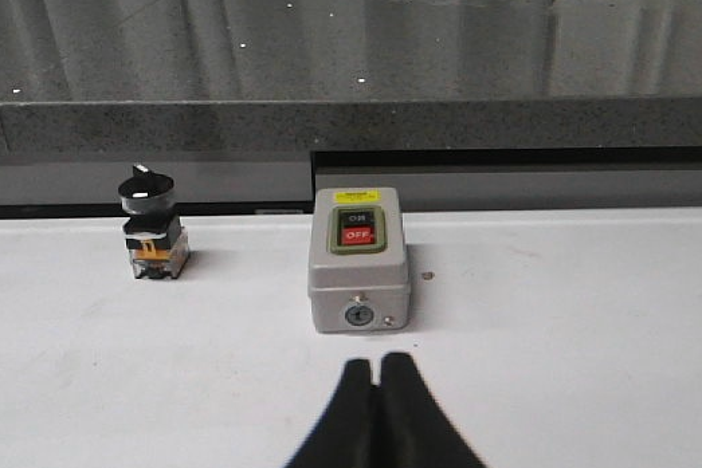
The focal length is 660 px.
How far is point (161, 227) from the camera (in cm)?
42.7
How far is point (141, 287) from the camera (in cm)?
43.9
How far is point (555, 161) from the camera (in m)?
0.520
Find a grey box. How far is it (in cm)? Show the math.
Pixel: (359, 260)
Endpoints: (309, 260), (408, 260)
Apparent size = 408 - 309 = 99 px
Physical size ≈ 5.7 cm
Distance from the camera = focal length · physical size / apparent size = 660 · 5.7 / 99 = 38.0 cm
